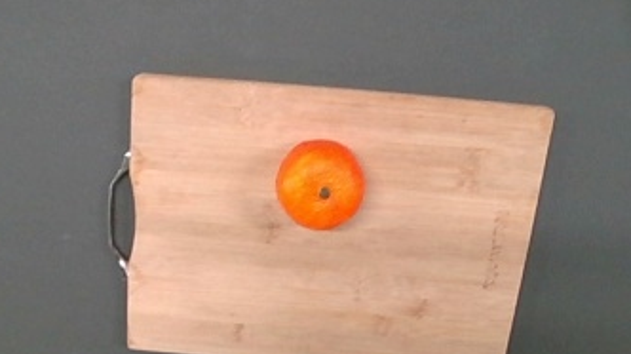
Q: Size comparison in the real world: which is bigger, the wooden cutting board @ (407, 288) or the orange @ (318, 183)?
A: the wooden cutting board
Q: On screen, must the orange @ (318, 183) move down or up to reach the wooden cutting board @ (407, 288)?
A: down
